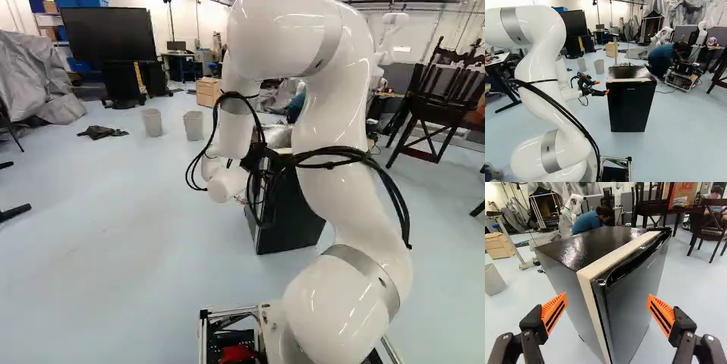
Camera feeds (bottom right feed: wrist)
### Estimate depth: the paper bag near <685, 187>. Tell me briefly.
1.82m.

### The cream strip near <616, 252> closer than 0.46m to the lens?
yes

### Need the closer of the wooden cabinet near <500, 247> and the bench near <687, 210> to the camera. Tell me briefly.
Going with the bench.

